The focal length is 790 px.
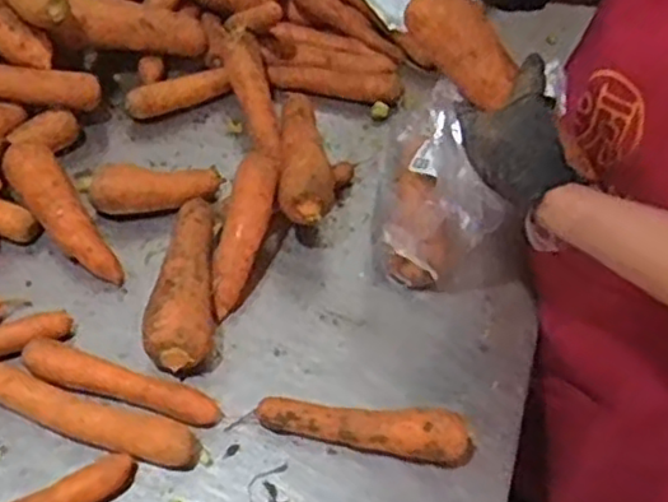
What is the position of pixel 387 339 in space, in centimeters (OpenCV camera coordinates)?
(5.0, 8.3, 75.1)

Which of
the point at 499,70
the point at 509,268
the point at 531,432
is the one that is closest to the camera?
the point at 499,70

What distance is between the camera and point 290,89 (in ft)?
3.12

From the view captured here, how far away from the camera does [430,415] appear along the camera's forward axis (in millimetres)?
662

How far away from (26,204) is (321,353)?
32.7cm

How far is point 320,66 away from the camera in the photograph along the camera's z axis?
96.1 cm

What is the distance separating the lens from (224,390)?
70.8 cm

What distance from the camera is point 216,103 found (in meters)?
0.92

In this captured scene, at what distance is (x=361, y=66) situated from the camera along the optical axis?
965 mm

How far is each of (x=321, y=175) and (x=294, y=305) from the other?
0.13 m

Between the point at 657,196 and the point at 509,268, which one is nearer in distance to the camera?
the point at 657,196

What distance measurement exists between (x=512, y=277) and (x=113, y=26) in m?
0.51

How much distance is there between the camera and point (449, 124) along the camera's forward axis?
0.69m

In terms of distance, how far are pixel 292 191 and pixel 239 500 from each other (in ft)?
0.92

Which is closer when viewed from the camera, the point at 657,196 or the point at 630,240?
the point at 630,240

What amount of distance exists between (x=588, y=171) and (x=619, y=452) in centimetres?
29.4

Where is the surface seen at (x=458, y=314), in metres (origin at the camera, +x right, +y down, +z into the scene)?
(0.121, 0.061, 0.785)

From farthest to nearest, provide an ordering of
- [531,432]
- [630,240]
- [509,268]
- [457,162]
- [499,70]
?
[531,432]
[509,268]
[457,162]
[499,70]
[630,240]

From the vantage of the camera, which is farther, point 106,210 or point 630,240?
point 106,210

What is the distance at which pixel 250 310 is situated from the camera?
75.9 cm

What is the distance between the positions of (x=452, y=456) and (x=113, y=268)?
1.171ft

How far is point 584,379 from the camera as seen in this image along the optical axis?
769mm

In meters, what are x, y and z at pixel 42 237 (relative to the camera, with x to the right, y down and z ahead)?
(-0.289, -0.013, 0.772)
